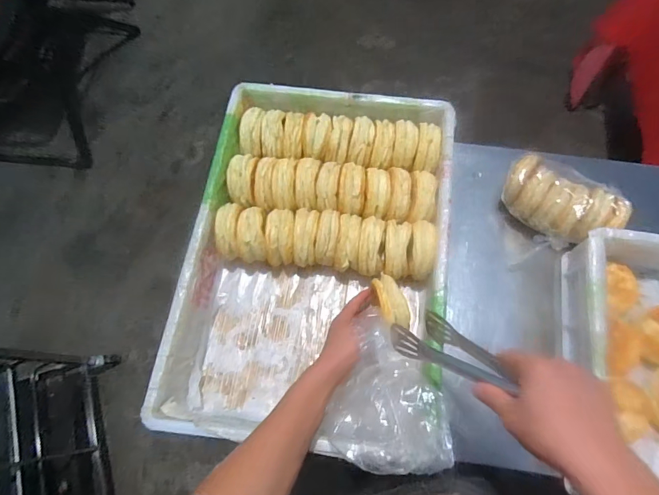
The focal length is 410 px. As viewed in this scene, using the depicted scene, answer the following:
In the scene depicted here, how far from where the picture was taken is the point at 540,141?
1969 mm

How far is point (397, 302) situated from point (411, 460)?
0.230 meters

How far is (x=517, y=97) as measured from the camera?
200.9cm

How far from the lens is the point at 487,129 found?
6.896 ft

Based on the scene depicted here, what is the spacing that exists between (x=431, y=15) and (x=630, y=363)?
6.772 feet

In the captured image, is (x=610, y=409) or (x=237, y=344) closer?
(x=610, y=409)

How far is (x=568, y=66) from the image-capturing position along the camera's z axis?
72.01 inches

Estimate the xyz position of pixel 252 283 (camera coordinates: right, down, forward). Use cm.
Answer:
(-14.0, 6.6, 77.4)

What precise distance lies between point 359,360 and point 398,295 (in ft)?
0.446

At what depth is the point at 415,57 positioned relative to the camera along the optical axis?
2.171 metres

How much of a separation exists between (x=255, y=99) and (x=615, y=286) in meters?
0.728

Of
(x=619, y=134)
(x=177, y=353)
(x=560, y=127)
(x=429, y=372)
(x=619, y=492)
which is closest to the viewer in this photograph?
(x=619, y=492)

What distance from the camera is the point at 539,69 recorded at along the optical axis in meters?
1.913

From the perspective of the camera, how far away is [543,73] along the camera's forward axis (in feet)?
6.247

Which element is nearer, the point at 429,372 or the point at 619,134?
the point at 429,372

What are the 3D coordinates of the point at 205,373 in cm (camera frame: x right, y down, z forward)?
(-20.7, 21.3, 71.7)

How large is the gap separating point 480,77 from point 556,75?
0.372 m

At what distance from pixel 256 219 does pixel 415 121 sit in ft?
1.135

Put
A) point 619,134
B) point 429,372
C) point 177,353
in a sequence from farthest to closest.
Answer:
point 619,134 → point 177,353 → point 429,372

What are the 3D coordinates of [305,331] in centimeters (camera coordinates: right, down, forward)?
(-4.0, 14.9, 73.6)

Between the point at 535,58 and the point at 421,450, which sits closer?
the point at 421,450

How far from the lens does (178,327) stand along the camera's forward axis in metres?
0.655

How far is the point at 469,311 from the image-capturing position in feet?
2.380
